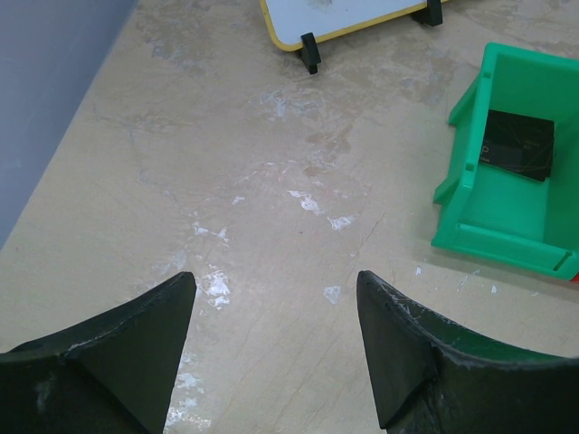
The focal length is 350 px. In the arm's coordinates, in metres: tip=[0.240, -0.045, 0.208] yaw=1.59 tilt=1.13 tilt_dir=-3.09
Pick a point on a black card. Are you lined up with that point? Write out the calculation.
Black card: at (517, 142)
Where the gripper would land if lowered straight down: (293, 306)
Error right in the picture ≈ 0.230 m
Error up in the picture ≈ 0.162 m
Picture right, in the arm's axes = (cos(yaw), sin(yaw)) = (cos(1.59), sin(1.59)) = (-0.019, 1.000)
Picture up, in the arm's axes = (-sin(yaw), cos(yaw)) = (-1.000, -0.019)
Move = error right * picture right + error up * picture up = 0.230 * (-0.019, 1.000) + 0.162 * (-1.000, -0.019) = (-0.166, 0.227) m
New position = tip + move = (0.240, -0.045) + (-0.166, 0.227) = (0.074, 0.182) m
Length of the move = sqrt((-0.166)^2 + 0.227^2) = 0.281 m
Lined up (within 0.02 m)? 0.281 >= 0.02, so no
